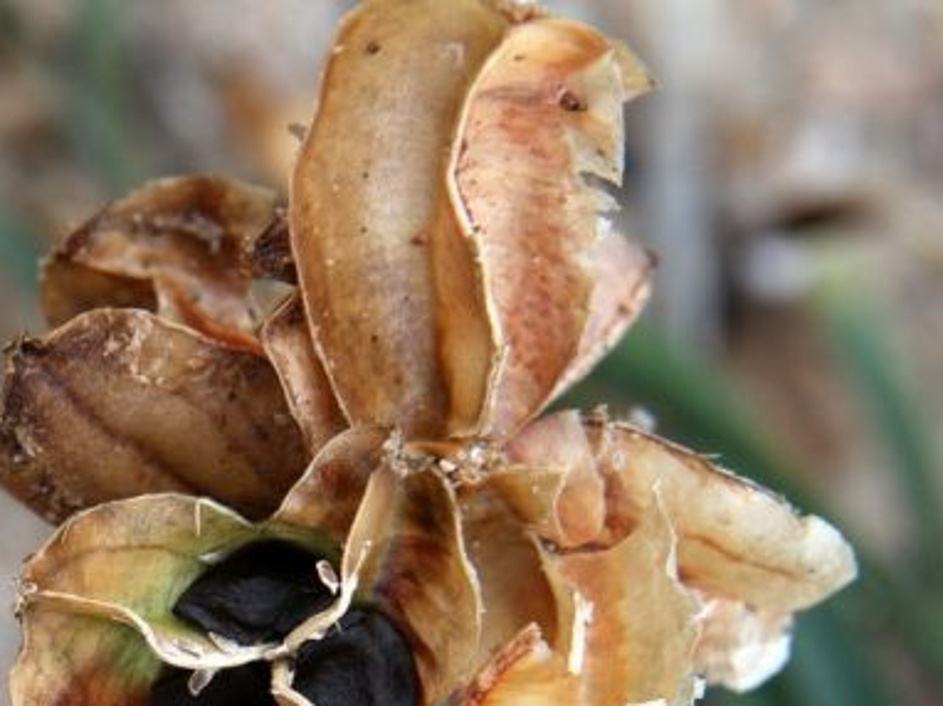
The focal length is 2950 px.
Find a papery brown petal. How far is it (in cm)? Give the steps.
Location: (546, 211)
Opposite edges: (541, 408), (551, 18)
Span in pixels = sqrt((551 - 541)^2 + (408 - 18)^2) = 390 px
Physical span ≈ 2.5 cm
Distance = focal length * physical span / span in pixels = 2950 * 2.5 / 390 = 18.9 cm
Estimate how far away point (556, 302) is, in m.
0.19
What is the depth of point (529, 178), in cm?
18.9
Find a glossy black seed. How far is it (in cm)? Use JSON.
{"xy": [255, 593], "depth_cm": 18.4}
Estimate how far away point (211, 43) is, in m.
0.44
